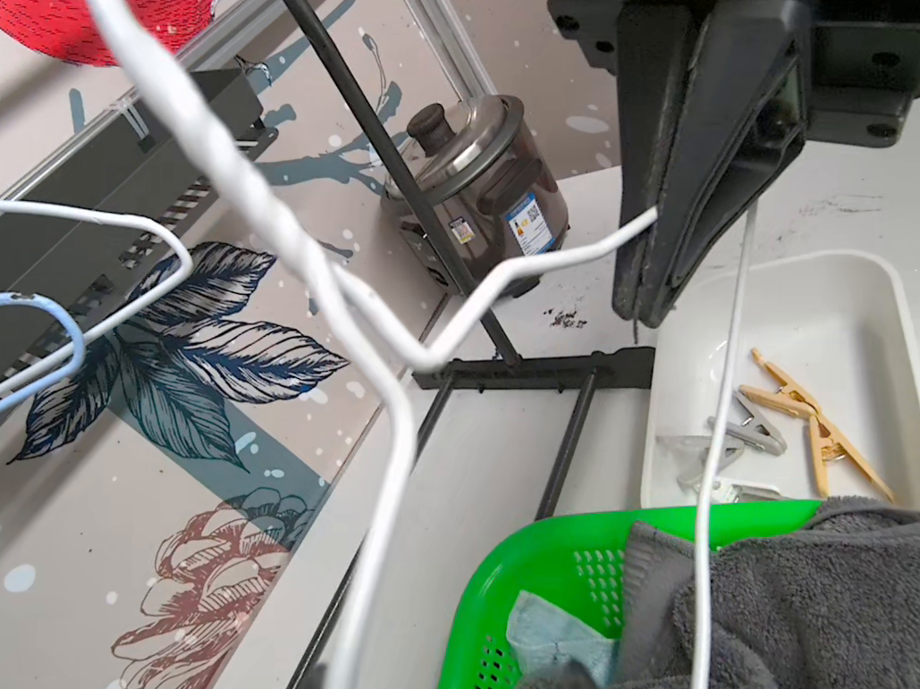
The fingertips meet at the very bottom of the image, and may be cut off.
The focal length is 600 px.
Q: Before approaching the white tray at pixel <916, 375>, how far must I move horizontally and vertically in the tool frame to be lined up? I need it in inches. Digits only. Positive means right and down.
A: 11.2, 3.6
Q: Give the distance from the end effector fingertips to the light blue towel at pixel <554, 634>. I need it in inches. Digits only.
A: 12.9
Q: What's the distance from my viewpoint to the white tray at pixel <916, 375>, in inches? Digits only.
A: 14.2
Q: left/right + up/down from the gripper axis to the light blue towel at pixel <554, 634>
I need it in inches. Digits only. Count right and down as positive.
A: 2.8, 9.7
